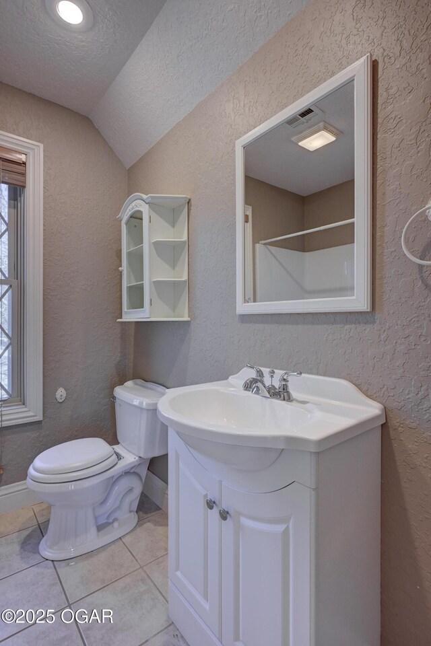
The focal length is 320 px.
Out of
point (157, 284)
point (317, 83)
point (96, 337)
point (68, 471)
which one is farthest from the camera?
point (96, 337)

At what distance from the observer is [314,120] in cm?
115

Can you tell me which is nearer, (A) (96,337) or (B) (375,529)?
(B) (375,529)

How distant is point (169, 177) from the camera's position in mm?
1906

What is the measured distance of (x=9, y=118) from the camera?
6.25ft

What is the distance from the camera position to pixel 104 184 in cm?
228

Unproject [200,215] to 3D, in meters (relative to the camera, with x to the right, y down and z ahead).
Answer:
(-0.08, -0.57, 1.67)

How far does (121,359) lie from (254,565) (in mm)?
1718

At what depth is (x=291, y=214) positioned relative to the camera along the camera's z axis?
1.25m

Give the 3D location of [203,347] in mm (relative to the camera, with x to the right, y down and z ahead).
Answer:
(-65, 129, 1662)

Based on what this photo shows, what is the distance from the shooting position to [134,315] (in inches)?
76.1

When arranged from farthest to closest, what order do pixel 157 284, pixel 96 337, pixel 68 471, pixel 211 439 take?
1. pixel 96 337
2. pixel 157 284
3. pixel 68 471
4. pixel 211 439

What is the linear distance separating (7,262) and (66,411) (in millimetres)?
1024

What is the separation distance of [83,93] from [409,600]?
2.83 m

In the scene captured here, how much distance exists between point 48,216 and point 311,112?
5.52 feet

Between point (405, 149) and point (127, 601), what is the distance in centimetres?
190

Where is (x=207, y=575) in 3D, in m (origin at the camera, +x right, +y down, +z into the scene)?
(-0.03, 0.82, 1.03)

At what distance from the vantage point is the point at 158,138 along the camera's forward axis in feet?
6.52

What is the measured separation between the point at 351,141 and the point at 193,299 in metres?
1.01

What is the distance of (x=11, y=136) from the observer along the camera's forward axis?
74.3 inches

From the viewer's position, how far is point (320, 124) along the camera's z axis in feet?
3.73

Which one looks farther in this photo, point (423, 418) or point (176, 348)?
point (176, 348)

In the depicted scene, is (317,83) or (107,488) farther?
(107,488)
